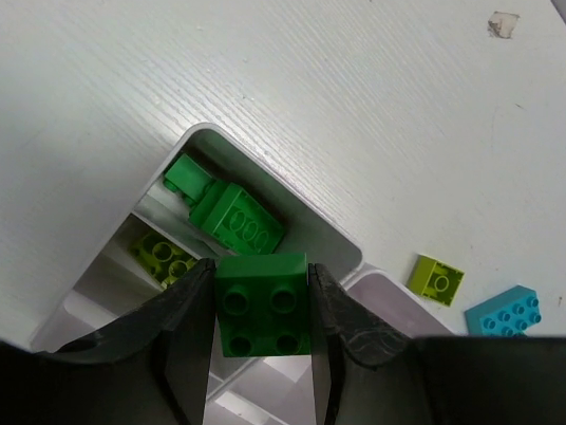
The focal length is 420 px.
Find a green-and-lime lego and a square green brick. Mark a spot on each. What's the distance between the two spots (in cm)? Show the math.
Green-and-lime lego: at (157, 255), depth ≈ 27.4 cm
Square green brick: at (261, 290), depth ≈ 13.3 cm
Offset across the image ≈ 7.4 cm
Depth offset = 27.4 − 13.3 = 14.1 cm
Total distance = √(offset across the image² + depth offset²) = √(7.4² + 14.1²) = 15.9 cm
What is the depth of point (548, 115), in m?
0.37
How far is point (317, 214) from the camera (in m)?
0.17
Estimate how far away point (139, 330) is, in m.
0.09
